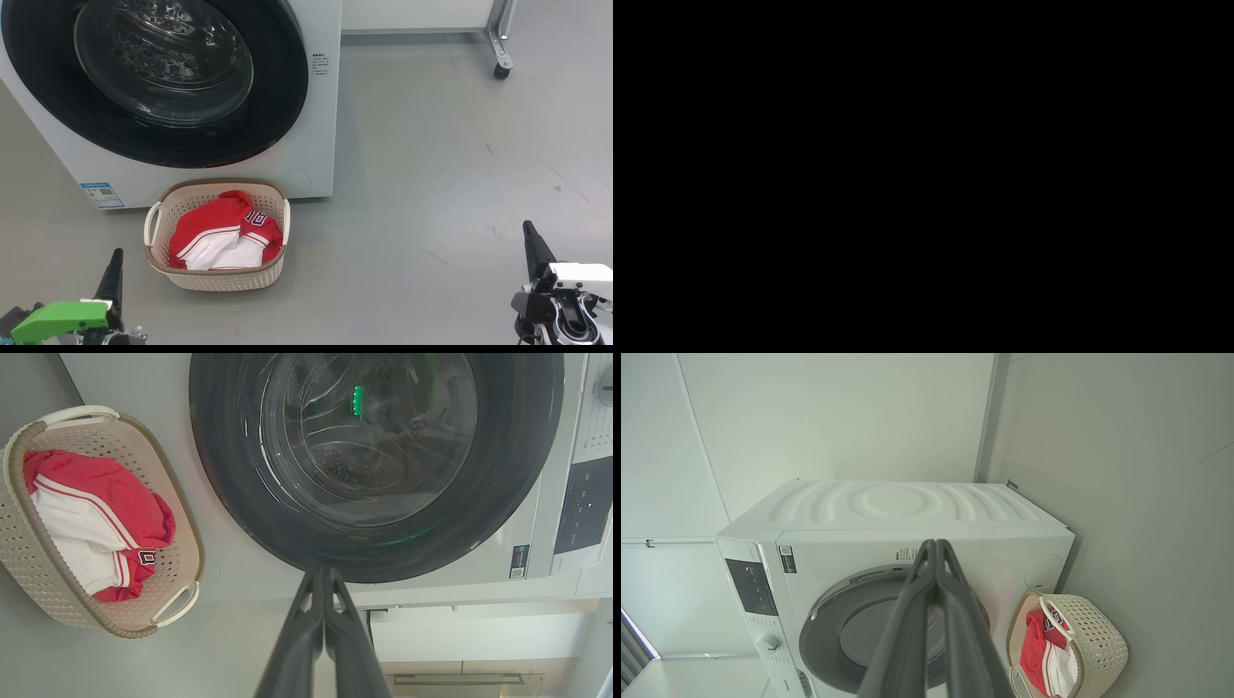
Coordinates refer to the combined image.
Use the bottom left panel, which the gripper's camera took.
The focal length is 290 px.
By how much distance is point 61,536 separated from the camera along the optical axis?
368 millimetres

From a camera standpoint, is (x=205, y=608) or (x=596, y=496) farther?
(x=205, y=608)

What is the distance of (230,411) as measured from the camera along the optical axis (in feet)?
1.38

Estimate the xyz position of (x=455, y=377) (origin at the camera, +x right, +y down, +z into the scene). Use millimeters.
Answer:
(207, -206, 393)

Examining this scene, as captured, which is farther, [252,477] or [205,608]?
[205,608]

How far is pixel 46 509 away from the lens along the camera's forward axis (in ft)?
1.12

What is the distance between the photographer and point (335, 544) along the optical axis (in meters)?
0.48

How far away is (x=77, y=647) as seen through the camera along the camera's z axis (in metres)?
0.45

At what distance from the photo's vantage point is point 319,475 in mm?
498

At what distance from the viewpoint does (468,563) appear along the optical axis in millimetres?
494

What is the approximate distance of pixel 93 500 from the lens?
377 millimetres

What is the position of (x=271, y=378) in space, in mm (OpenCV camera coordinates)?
(-50, -214, 429)

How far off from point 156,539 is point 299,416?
296mm

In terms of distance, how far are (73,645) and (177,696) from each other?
0.34 m

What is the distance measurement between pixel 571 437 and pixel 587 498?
116 millimetres

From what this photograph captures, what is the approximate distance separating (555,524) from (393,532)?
265 millimetres
